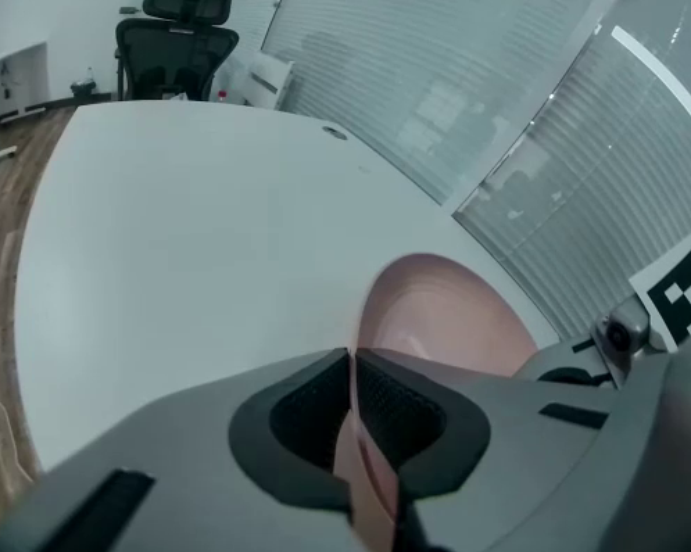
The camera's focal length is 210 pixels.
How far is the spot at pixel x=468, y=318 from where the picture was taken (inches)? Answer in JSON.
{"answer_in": 7.5}

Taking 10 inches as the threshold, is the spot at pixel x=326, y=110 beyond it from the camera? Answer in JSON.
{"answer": true}

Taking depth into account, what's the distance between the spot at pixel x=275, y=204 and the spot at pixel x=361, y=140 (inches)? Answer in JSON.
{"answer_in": 17.0}

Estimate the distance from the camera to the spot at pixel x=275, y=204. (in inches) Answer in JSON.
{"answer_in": 7.6}

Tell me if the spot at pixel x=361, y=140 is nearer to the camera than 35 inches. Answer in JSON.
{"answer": true}

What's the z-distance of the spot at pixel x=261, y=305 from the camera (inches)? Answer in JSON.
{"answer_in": 5.2}

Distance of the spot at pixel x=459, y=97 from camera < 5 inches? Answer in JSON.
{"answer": false}

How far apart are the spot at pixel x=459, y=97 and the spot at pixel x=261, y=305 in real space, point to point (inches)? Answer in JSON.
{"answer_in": 20.9}

